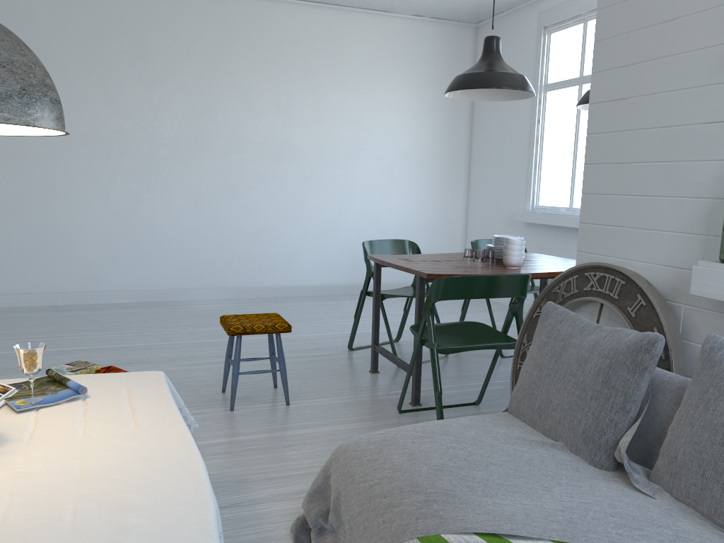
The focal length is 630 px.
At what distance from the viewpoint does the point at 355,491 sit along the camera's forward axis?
7.34ft

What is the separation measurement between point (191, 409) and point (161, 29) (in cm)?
500

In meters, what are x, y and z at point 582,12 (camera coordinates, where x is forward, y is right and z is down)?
(6.56, 2.30, -2.83)

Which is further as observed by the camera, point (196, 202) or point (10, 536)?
point (196, 202)

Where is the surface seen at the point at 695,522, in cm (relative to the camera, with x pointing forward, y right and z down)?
(181, 96, 69)

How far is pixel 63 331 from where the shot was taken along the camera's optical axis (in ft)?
19.7

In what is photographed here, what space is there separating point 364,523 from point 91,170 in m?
6.27

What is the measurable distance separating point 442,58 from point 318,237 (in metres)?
2.95

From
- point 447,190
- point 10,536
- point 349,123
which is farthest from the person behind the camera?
point 447,190

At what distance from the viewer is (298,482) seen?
3.12 meters

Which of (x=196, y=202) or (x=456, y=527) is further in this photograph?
(x=196, y=202)

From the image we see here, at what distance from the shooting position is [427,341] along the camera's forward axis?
372cm

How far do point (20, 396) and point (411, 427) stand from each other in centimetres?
142

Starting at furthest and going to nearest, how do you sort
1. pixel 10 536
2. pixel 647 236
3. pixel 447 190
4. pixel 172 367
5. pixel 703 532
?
pixel 447 190, pixel 172 367, pixel 647 236, pixel 703 532, pixel 10 536

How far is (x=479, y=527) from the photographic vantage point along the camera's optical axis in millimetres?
1789

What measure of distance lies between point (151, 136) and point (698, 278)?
643 cm

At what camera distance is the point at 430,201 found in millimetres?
8711

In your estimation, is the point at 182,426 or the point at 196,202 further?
the point at 196,202

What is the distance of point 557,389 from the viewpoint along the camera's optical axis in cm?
237

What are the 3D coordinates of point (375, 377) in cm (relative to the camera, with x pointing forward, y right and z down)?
(484, 10, 73)

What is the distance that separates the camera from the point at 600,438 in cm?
217

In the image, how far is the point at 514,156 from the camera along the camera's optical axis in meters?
7.80

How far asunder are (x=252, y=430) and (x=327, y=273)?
15.4 ft
